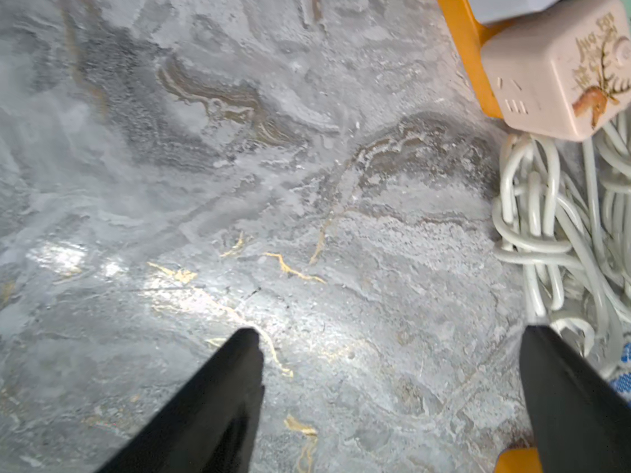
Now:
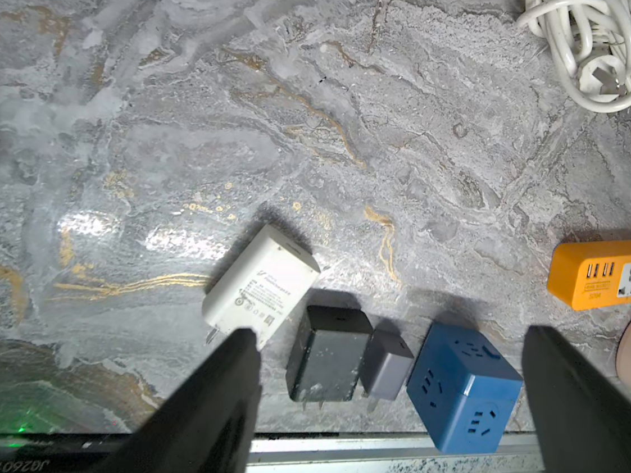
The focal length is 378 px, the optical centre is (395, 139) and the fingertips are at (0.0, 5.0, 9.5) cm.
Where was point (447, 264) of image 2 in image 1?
out of view
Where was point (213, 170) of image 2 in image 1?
[119, 383]
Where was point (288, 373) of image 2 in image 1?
out of view
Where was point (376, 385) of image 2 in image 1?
out of view
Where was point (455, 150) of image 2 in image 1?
[398, 356]
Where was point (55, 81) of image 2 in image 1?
out of view
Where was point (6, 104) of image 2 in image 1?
out of view
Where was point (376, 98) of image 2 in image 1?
[314, 307]
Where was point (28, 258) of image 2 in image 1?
out of view
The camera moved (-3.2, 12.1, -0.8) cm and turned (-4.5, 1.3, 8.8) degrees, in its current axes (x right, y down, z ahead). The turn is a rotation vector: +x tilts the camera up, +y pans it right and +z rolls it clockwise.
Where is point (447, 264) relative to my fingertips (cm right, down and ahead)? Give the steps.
Match in image 1: out of view, so can't triangulate
Estimated depth ≈ 32.1 cm
Right of the camera ≈ 4.4 cm
Down from the camera ≈ 9.9 cm
From the fingertips = (right, down, depth) - fingertips = (4.4, 9.9, 32.1) - (0.0, 5.0, 9.5) = (4.4, 4.9, 22.6) cm
Between the fingers? no
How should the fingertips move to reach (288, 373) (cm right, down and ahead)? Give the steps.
Match in image 1: out of view, so can't triangulate
Estimated depth ≈ 27.3 cm
Right of the camera ≈ -7.7 cm
Down from the camera ≈ 15.9 cm
From the fingertips = (right, down, depth) - fingertips = (-7.7, 15.9, 27.3) - (0.0, 5.0, 9.5) = (-7.7, 10.9, 17.8) cm
Between the fingers? no
